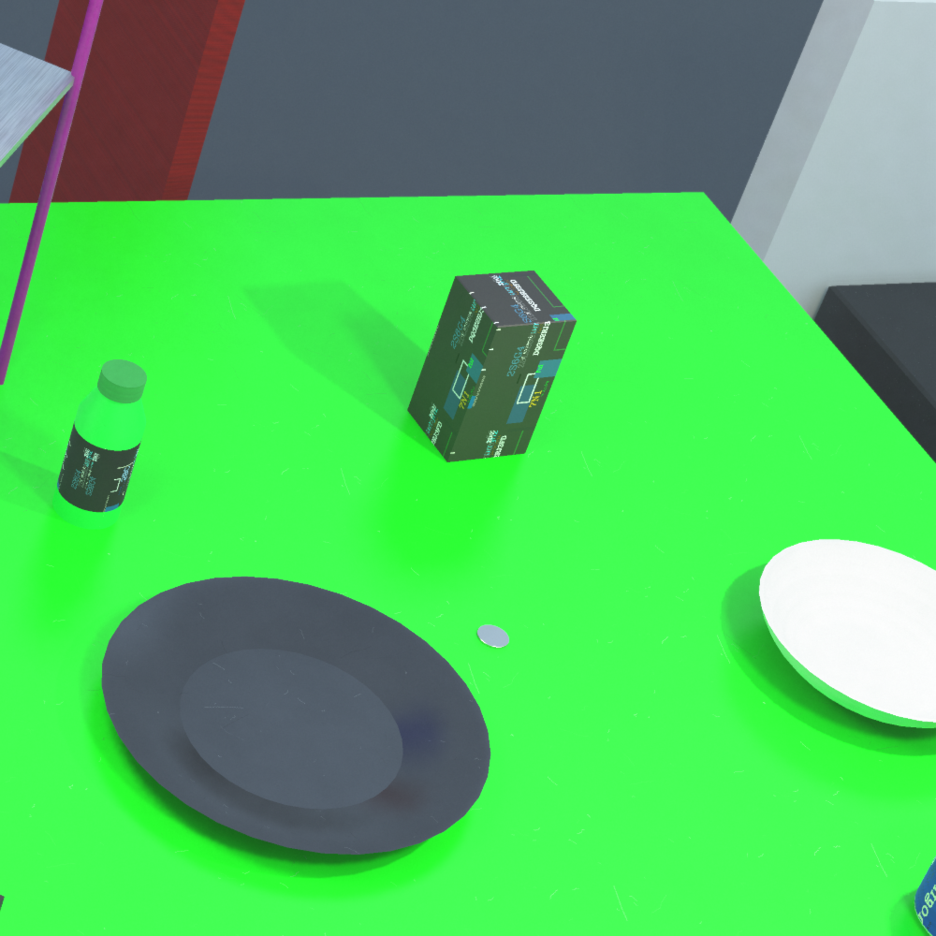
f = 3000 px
Query: What's the 3D distance the bowl at pixel x=857, y=626 to the box at pixel x=490, y=365 in feet? Roughly is fine.
Result: 1 ft
Query: What's the z-distance of the coin at pixel x=492, y=636 from the camera in feet? Roughly is fine.
Result: 7 ft
Query: How far off is the box at pixel x=490, y=365 from whoever took this picture in feet? Roughly is fine.
Result: 7 ft
Query: Find the depth of the surface at x=438, y=583. Answer in feet. Roughly is fine.
Result: 7 ft
Query: quick check: the surface at x=913, y=305 or the surface at x=446, y=328 closer to cam?
Result: the surface at x=446, y=328
Query: Is the plate at pixel x=296, y=715 at less than 3.1 ft from the camera?
Result: no
Query: If I'm looking through this camera, how far away is the surface at x=849, y=651 in feet? Roughly is fine.
Result: 7 ft
